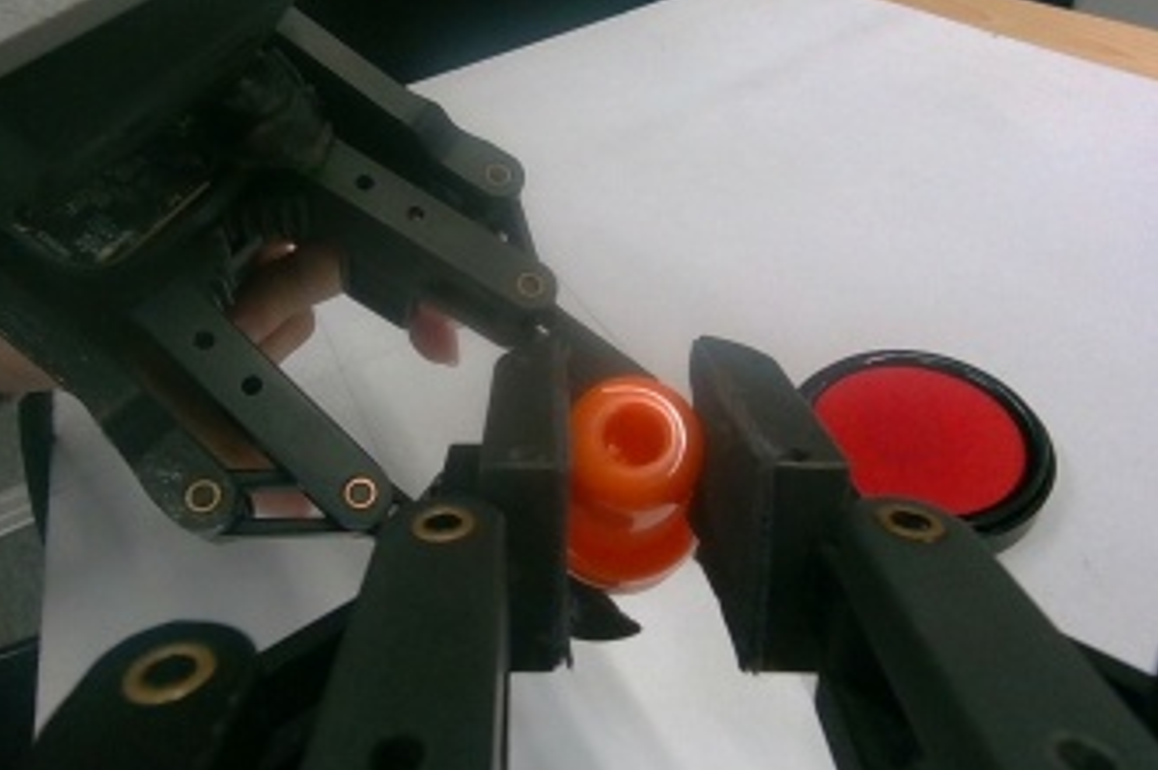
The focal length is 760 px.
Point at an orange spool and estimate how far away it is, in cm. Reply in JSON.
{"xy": [638, 432], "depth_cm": 9.6}
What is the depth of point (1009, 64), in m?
0.39
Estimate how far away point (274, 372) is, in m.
0.12
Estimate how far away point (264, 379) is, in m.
0.11
